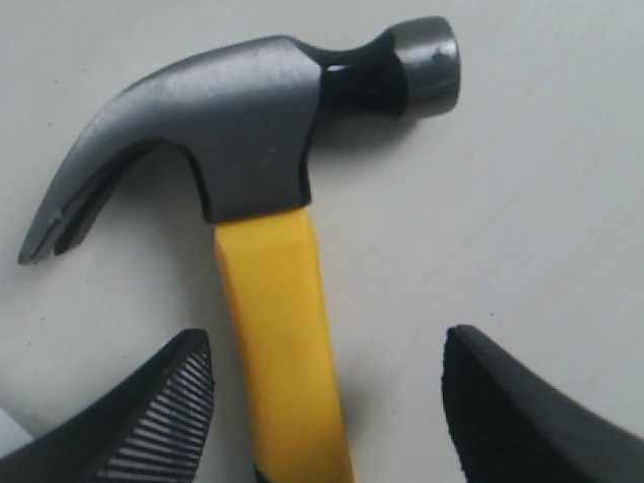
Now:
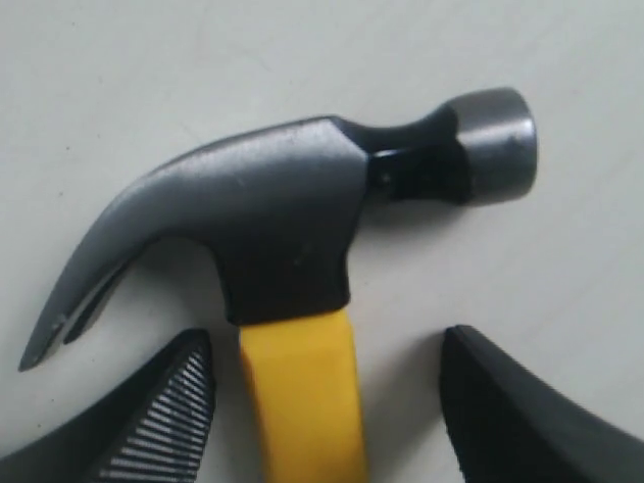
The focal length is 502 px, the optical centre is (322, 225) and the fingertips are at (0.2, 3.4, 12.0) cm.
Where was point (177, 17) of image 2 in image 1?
out of view
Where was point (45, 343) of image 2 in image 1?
[41, 238]
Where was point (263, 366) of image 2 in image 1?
[237, 256]
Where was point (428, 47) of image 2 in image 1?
out of view
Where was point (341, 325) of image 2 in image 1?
[303, 221]
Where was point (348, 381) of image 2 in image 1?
[311, 271]
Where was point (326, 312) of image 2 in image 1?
[290, 210]
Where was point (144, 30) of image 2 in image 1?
out of view
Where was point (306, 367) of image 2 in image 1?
[274, 257]
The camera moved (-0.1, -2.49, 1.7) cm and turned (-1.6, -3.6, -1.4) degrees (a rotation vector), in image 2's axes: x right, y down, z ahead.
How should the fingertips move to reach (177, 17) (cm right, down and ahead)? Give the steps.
Same point in image 1: out of view, so can't triangulate
Estimated depth ≈ 11.1 cm
Right of the camera = (x - centre x) · depth / focal length = (177 - 322) · 11.1 / 502 = -3.2 cm
Down from the camera = (y - centre y) · depth / focal length = (17 - 225) · 11.1 / 502 = -4.6 cm
Offset = (right, down, depth) - fingertips = (-3.2, -4.6, 11.1) - (0.2, 3.4, 12.0) = (-3.4, -8.0, -0.9) cm
Between the fingers? no
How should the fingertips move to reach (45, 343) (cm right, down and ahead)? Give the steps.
Same point in image 1: (41, 238)
Lens distortion: small
Without the rotation = (41, 238) rotated by (1.6, 3.6, 1.4) degrees = (81, 218)
Parallax in y = 218 - 343 = -125 px
Pixels from centre = 218 - 225 = -7 px
Depth = (focal length · move down - pixels from centre · move ahead) / parallax = (502 · (-2.49) - (-7) · 1.7) / (-125) = (-1249.98 - (-11.9)) / (-125) = -1238.08 / (-125) = 9.9 cm
Right of the camera = (x - centre x) · depth / focal length = (45 - 322) · 9.9 / 502 = -5.5 cm
Down from the camera = (y - centre y) · depth / focal length = (343 - 225) · 9.9 / 502 = 2.3 cm
Offset = (right, down, depth) - fingertips = (-5.5, 2.3, 9.9) - (0.2, 3.4, 12.0) = (-5.7, -1.1, -2.1) cm
Between the fingers? no
